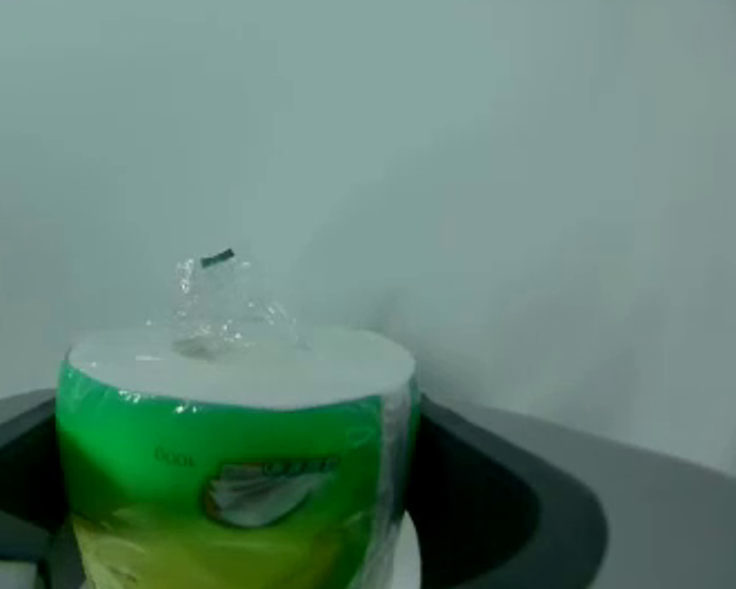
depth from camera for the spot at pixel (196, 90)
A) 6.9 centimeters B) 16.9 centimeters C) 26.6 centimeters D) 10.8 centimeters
D
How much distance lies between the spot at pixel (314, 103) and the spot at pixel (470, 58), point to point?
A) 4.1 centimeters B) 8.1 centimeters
B
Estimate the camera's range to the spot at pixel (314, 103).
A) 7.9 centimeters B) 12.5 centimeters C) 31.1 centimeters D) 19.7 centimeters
B
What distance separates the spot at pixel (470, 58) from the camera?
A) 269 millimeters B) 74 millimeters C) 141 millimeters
C
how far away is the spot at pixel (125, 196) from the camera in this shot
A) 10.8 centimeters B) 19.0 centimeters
A
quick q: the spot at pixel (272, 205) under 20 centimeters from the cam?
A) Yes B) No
A
